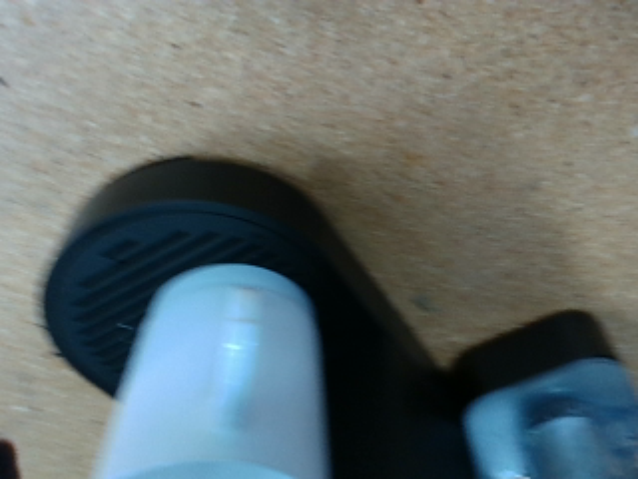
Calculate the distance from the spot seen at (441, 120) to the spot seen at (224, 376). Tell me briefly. 122 millimetres or so.
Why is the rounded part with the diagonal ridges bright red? It isn't red; the rounded part with the diagonal ridges is black.
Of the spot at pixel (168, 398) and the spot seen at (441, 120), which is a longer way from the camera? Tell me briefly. Farther: the spot seen at (441, 120)
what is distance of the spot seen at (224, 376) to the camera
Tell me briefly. Maybe 182 millimetres.
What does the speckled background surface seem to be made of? It seems to be made of pressed wood particles, like chipboard or particleboard.
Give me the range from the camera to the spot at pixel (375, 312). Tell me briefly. About 256 millimetres.
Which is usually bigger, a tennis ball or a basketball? A basketball
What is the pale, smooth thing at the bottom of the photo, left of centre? It is a whitish, cylinder-like object with a rounded end and a shiny streak, though its exact use isn't clear.
